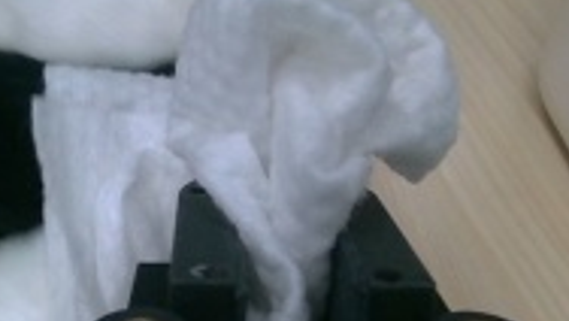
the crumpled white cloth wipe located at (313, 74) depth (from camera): 8.9cm
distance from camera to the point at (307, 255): 9.0cm
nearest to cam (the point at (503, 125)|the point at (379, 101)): the point at (379, 101)
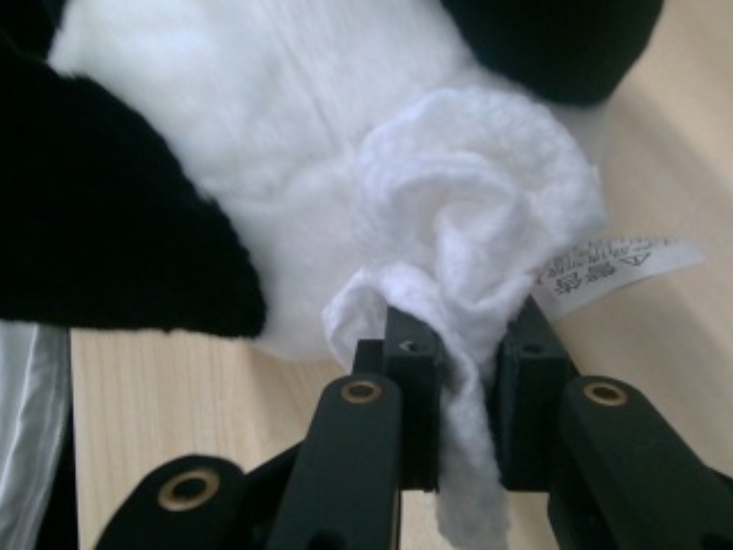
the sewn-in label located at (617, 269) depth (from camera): 14.6cm
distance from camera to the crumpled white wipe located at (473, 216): 8.5cm
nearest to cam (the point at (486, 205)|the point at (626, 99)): the point at (486, 205)
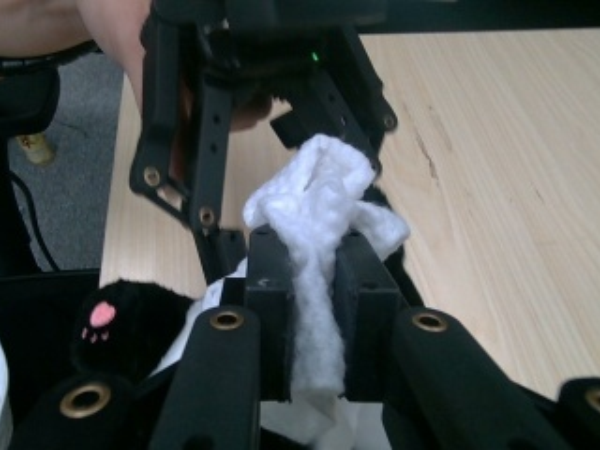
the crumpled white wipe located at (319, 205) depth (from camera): 9.2cm
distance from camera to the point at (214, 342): 6.3cm
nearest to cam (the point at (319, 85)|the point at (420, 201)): the point at (319, 85)
